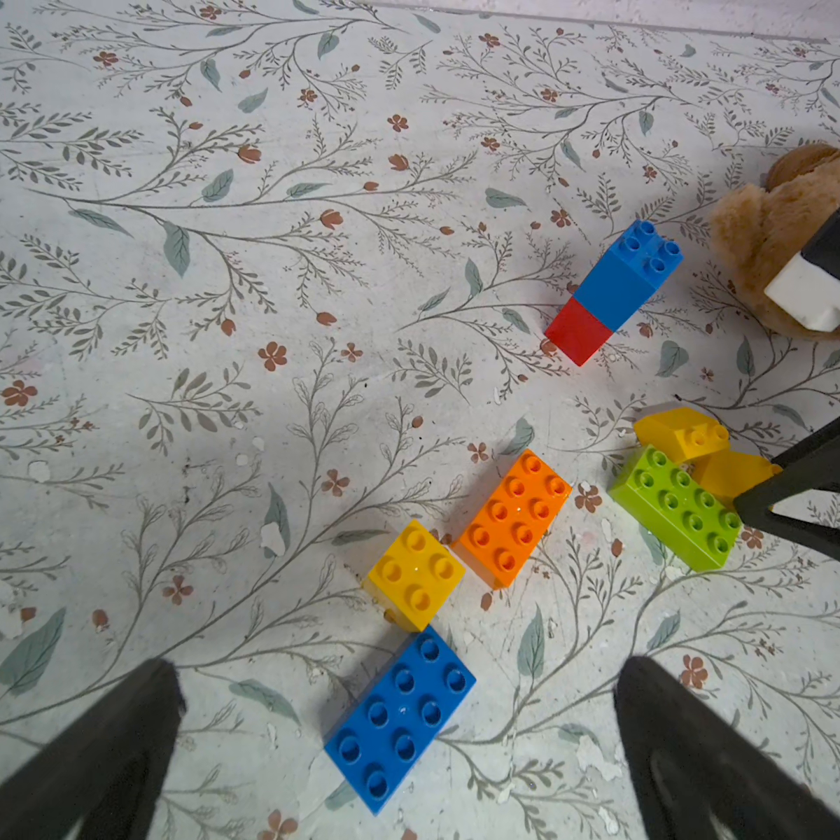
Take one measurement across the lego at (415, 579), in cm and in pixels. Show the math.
True size ~ 3.2 cm
Opposite edges: (383, 555), (444, 601)
Size in the image = sqrt((444 - 383)**2 + (601 - 555)**2) = 76 px
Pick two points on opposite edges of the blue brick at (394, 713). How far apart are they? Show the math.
True size ~ 3.3 cm
Opposite edges: (368, 691), (430, 744)
Size in the image = sqrt((430 - 368)**2 + (744 - 691)**2) = 82 px
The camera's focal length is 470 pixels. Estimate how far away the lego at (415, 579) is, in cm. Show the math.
Distance = focal length * true size / size in the image = 470 * 3.2 / 76 = 19.8 cm
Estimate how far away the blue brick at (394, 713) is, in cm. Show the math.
Distance = focal length * true size / size in the image = 470 * 3.3 / 82 = 18.9 cm
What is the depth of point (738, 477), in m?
0.258
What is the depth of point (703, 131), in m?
0.414
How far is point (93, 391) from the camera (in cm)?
24.5
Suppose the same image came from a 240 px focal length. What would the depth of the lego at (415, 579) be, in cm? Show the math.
Distance = focal length * true size / size in the image = 240 * 3.2 / 76 = 10.1 cm
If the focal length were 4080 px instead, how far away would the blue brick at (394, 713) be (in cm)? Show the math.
Distance = focal length * true size / size in the image = 4080 * 3.3 / 82 = 164.2 cm
